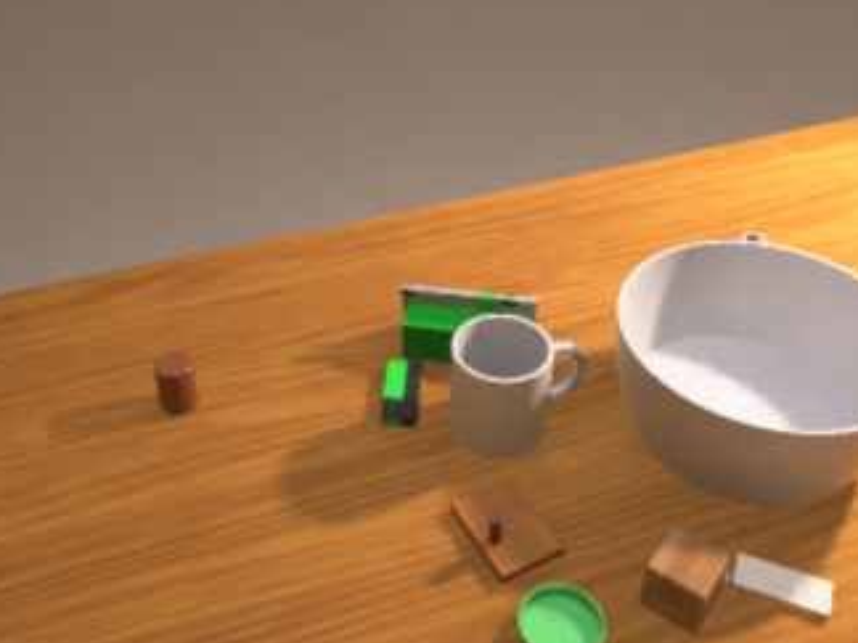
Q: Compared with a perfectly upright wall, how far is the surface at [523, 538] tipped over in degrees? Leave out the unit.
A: 90
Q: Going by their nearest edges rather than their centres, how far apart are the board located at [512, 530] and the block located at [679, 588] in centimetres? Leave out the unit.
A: 6.4
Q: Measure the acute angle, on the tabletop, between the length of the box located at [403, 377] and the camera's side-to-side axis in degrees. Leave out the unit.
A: 86
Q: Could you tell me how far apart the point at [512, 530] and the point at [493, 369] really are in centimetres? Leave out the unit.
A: 16.3
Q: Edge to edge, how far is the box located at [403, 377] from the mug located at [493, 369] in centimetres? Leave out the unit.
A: 2.8
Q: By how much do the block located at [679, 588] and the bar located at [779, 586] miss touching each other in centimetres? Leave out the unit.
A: 1.1
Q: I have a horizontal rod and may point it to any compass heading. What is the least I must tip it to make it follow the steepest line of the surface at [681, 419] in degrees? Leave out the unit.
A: 84
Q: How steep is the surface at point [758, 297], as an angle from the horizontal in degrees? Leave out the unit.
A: 78
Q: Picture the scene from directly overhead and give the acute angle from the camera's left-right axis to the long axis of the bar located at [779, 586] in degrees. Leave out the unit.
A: 22
